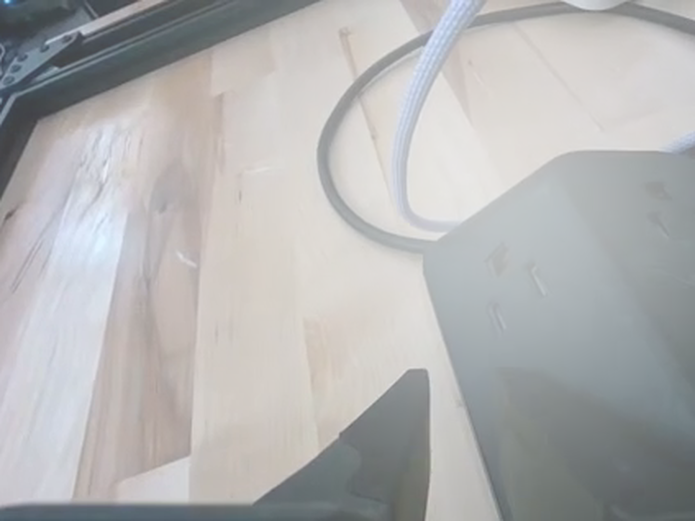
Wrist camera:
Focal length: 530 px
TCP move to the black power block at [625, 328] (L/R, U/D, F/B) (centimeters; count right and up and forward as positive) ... (+2.7, +1.9, -1.1)
